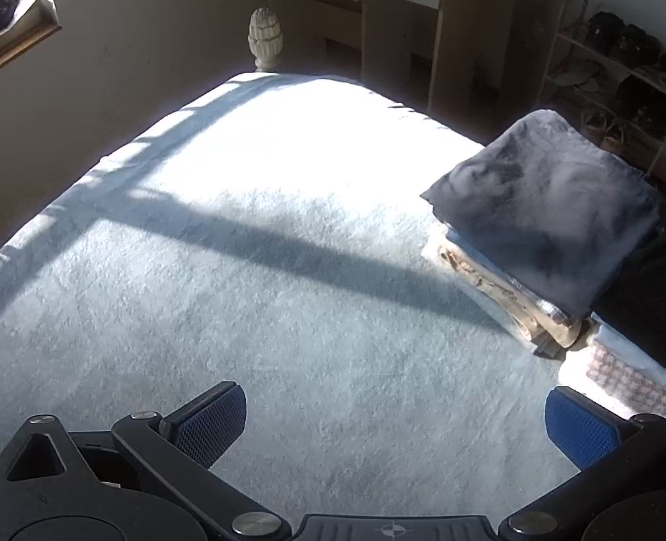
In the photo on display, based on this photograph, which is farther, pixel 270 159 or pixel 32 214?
pixel 32 214

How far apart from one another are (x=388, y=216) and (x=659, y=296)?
1.387ft

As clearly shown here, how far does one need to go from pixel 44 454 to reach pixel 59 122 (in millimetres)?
1508

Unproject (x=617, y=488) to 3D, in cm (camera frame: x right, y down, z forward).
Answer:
(4.8, 3.8, 6.5)

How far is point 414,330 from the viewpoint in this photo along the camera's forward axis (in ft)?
1.968

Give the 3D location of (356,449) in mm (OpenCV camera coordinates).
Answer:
(23, 205, 515)

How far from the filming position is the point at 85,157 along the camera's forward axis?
1.393 m

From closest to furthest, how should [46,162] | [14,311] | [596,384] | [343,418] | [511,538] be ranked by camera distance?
1. [511,538]
2. [596,384]
3. [343,418]
4. [14,311]
5. [46,162]

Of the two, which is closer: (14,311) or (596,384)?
(596,384)

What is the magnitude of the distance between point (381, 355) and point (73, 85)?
4.198 feet

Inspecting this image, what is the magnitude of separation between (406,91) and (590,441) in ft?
5.448

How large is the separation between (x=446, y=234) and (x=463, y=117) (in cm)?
116.4

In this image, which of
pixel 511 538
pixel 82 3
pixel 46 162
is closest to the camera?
pixel 511 538

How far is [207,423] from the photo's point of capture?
117 mm

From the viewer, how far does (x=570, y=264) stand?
0.473m

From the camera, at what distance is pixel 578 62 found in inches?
49.44

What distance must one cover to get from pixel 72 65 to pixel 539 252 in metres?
1.387

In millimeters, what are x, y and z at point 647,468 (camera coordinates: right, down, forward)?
(59, 38, 69)

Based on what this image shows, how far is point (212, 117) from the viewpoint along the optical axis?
2.953 ft

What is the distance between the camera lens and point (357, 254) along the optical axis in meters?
0.679

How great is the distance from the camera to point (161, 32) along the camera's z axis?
4.354ft

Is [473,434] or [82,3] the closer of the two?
[473,434]

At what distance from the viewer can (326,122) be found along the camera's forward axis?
2.860ft
